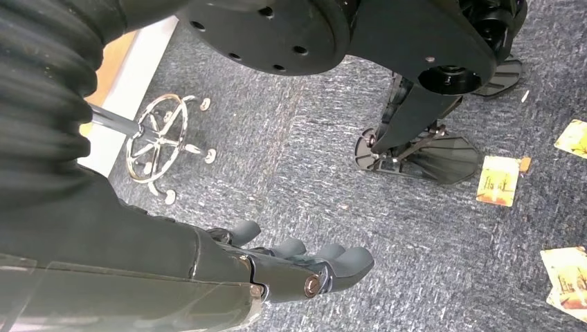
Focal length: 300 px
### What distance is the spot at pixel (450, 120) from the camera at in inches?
24.1

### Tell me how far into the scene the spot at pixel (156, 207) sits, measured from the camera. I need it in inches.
44.9

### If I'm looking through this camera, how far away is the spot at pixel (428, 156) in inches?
23.5

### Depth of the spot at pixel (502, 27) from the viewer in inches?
7.9

